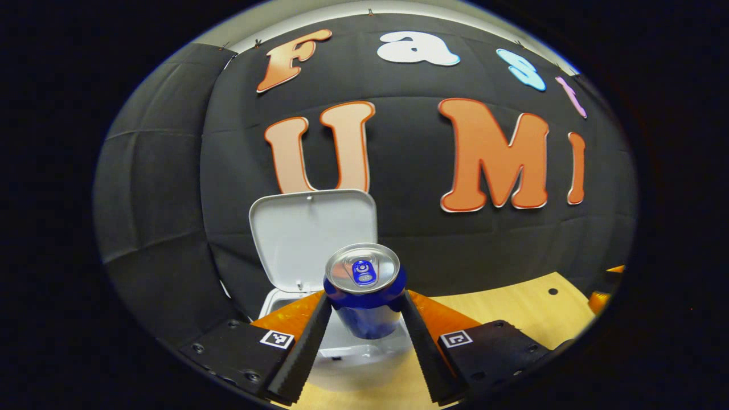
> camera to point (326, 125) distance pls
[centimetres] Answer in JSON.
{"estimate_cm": 41.1}
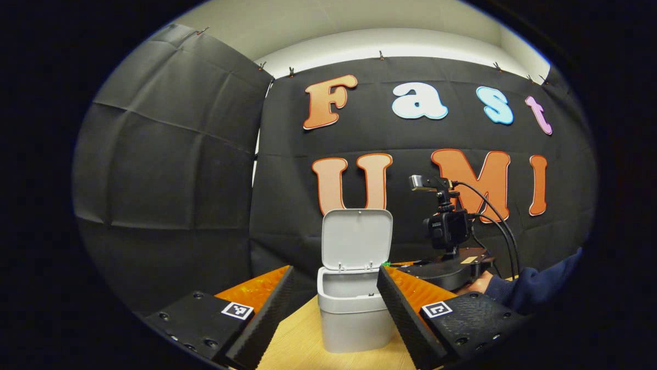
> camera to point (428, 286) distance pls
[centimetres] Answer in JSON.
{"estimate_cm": 8.7}
